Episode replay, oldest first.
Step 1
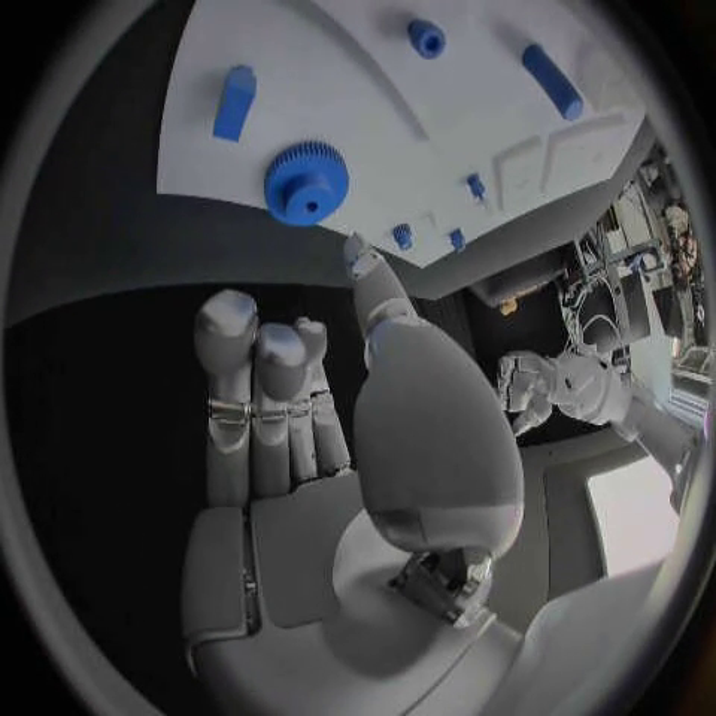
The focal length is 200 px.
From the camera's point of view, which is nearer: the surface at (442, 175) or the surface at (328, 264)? the surface at (442, 175)
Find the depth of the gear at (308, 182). about 10.9 cm
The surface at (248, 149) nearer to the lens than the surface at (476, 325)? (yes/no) yes
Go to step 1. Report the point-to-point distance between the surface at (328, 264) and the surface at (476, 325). about 277.8 cm
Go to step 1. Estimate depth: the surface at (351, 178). about 13.7 cm
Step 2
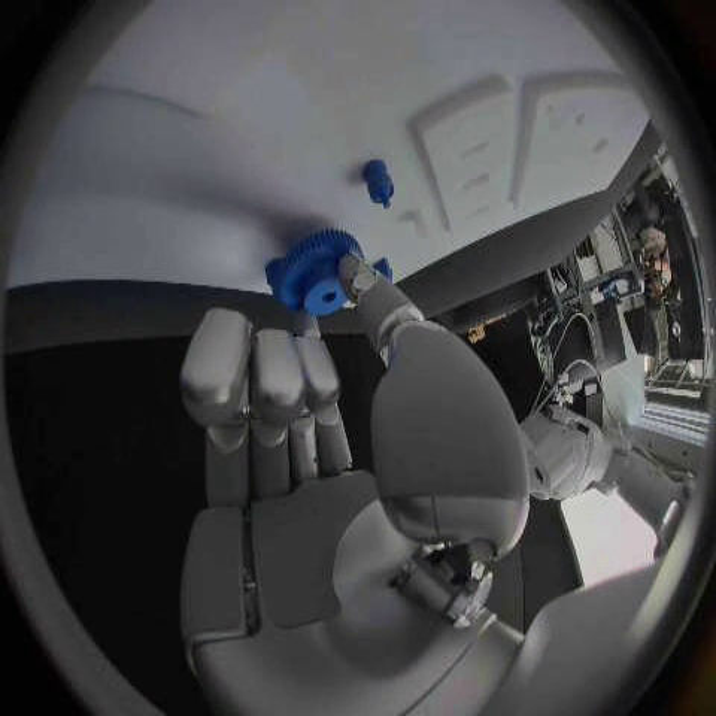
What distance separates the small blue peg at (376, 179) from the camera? about 8.6 cm
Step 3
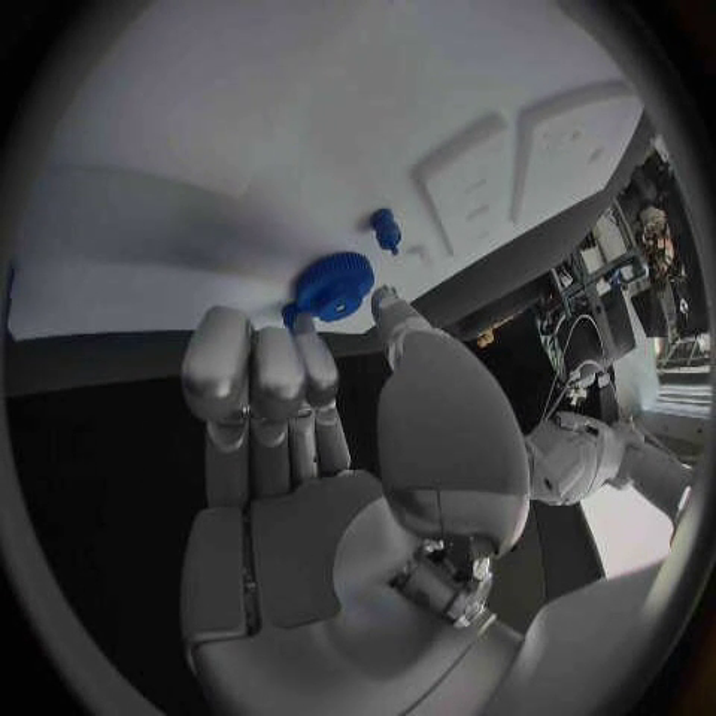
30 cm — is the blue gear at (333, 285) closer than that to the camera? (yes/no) yes
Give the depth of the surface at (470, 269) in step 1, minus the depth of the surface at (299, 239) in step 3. 37.4 cm
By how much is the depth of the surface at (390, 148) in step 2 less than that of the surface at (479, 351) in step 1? 230.7 cm
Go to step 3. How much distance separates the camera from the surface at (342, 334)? about 31.0 cm
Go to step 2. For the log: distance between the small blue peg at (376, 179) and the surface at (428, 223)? about 8.0 cm
